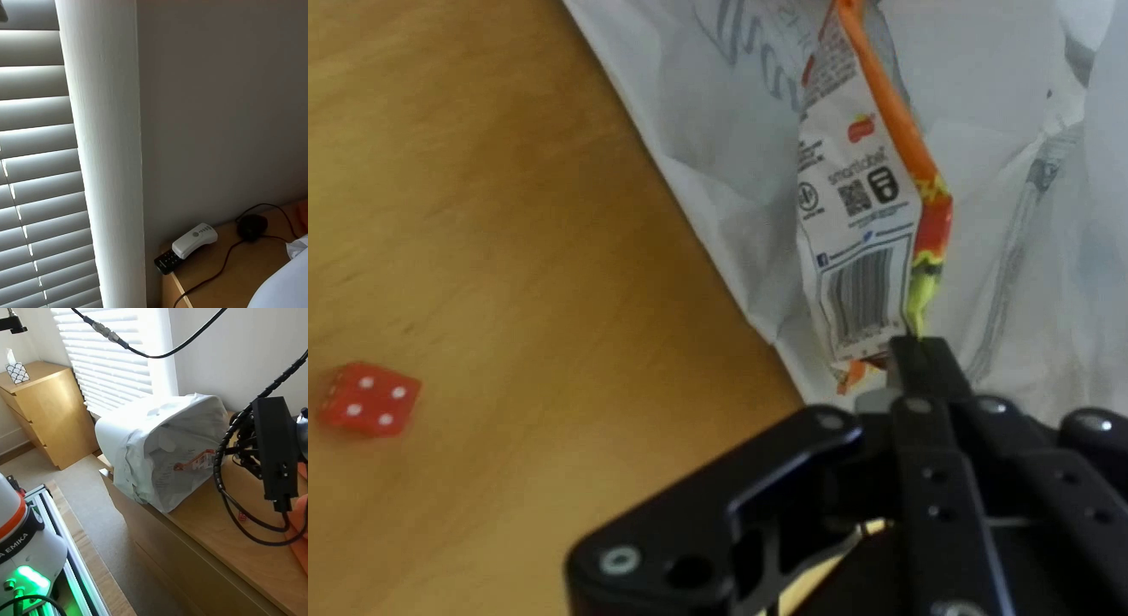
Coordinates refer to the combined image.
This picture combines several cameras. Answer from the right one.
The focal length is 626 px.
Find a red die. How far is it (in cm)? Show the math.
Location: (369, 398)
Edge pixels: (357, 435), (380, 366)
Size in pixels = √((380 − 357)² + (435 − 366)²) = 73 px
True size ≈ 1.7 cm
Depth = focal length × true size / size in pixels = 626 × 1.7 / 73 = 14.6 cm
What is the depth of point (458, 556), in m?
0.173
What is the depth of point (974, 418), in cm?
12.4
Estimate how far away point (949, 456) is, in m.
0.103
